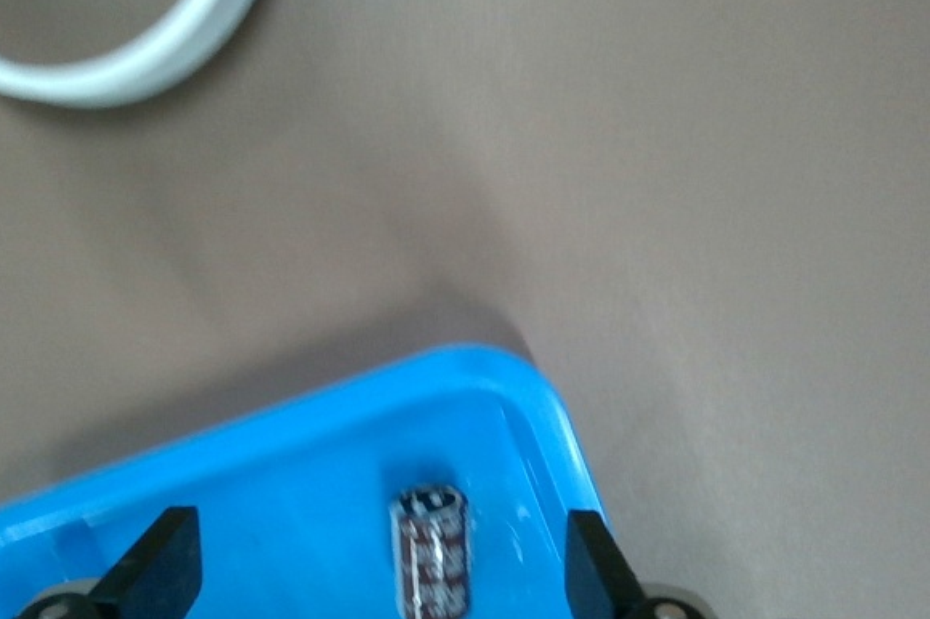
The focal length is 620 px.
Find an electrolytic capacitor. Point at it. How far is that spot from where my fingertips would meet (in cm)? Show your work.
Where the fingertips would meet: pixel (383, 543), depth ≈ 16.4 cm
Electrolytic capacitor: pixel (428, 513), depth ≈ 23.1 cm
Forward = object depth - fingertip depth = 23.1 - 16.4 = 6.7 cm
Right of the fingertips ≈ 1.3 cm
Down from the fingertips ≈ 1.4 cm
Straight-line distance = √(forward² + right² + down²) = √(6.7² + 1.3² + 1.4²) = 7.0 cm
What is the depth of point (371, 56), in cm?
23.0
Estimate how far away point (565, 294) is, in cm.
23.8
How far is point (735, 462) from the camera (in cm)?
24.1
